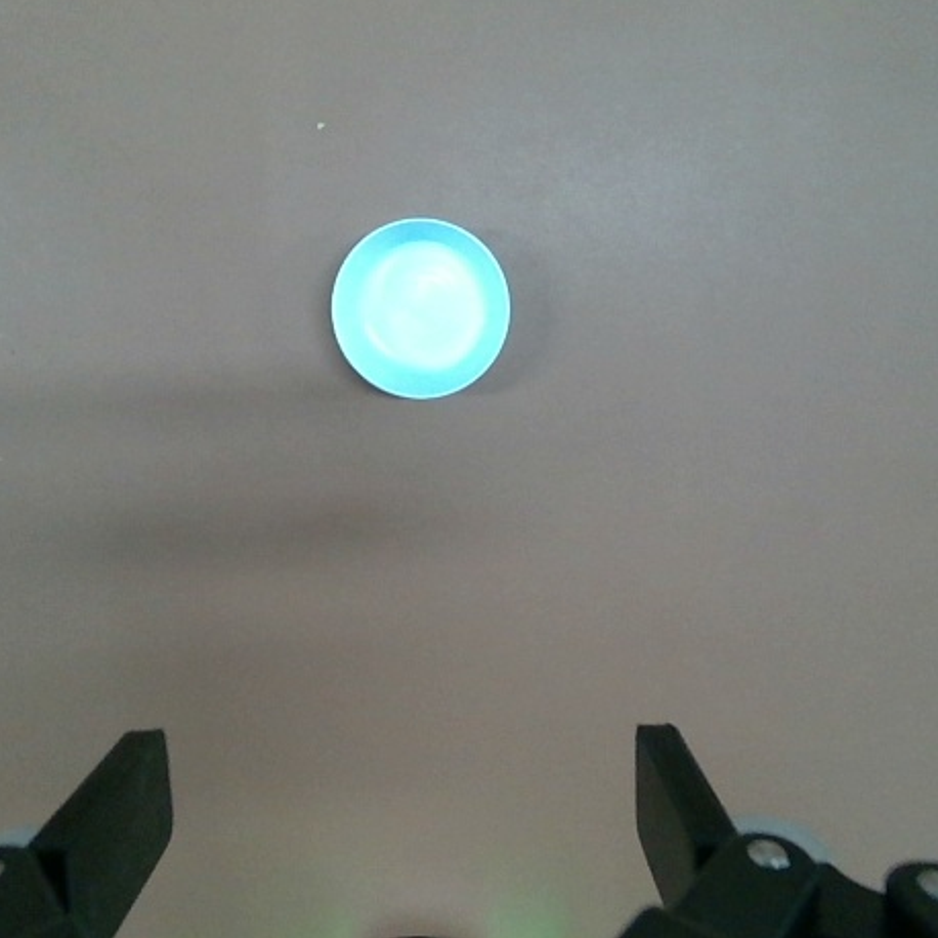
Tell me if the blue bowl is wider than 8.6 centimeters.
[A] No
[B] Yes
B
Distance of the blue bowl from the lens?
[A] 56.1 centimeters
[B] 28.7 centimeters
A
